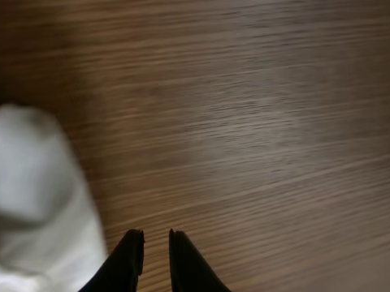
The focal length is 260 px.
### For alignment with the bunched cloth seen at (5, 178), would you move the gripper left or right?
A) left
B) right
A

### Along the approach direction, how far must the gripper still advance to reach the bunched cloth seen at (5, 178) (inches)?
1.1 inches

